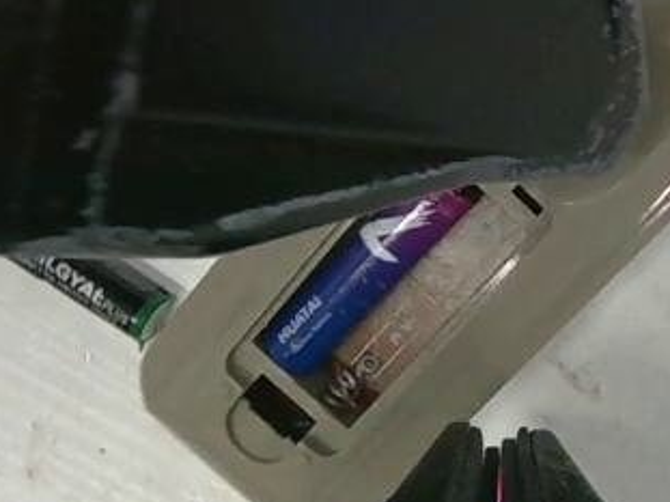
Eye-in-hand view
Prompt: Please report the distance between the lens and the spot at pixel (33, 22).
A. 59 mm B. 36 mm
Response: A

Prompt: Depth of the spot at pixel (190, 412) from the viewer?
A. 163 mm B. 1154 mm C. 602 mm D. 314 mm
Response: A

Prompt: the depth at the spot at pixel (311, 149)?
A. 190 mm B. 128 mm C. 87 mm D. 59 mm
Response: C

Prompt: Which is nearer to the camera, would you say: the spot at pixel (227, 421) or the spot at pixel (576, 487)?
A. the spot at pixel (576, 487) B. the spot at pixel (227, 421)
Response: A

Prompt: Need depth of the spot at pixel (246, 50) from the camera.
A. 81 mm B. 785 mm C. 173 mm D. 368 mm
Response: A

